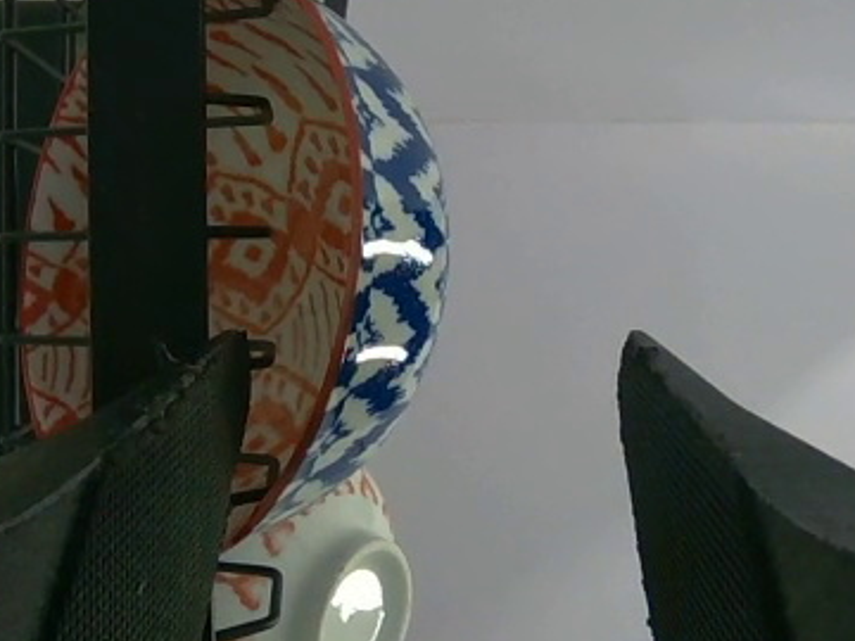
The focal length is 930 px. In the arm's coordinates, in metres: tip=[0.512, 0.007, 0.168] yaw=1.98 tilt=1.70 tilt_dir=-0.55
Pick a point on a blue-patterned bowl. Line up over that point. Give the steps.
Blue-patterned bowl: at (402, 283)
Where the gripper would land: (346, 394)
Gap right in the picture ≈ -0.009 m (measured in the arm's xy plane; from this camera angle, the point appears right of the landing spot)
Gap up in the picture ≈ -0.016 m (measured in the arm's xy plane; from this camera angle, the point appears above the landing spot)
Picture right, in the arm's axes = (cos(yaw), sin(yaw)) = (cos(1.98), sin(1.98)) = (-0.398, 0.917)
Picture up, in the arm's axes = (-sin(yaw), cos(yaw)) = (-0.917, -0.398)
Move = gap right × picture right + gap up × picture up = -0.009 × (-0.398, 0.917) + (-0.016) × (-0.917, -0.398) = (0.018, -0.002) m
Goal = tip + move = (0.512, 0.007) + (0.018, -0.002) = (0.530, 0.005) m
Length of the move = √(0.018² + (-0.002)²) = 0.018 m
Lined up before moving (within 0.02 m)? 0.018 < 0.02, so yes
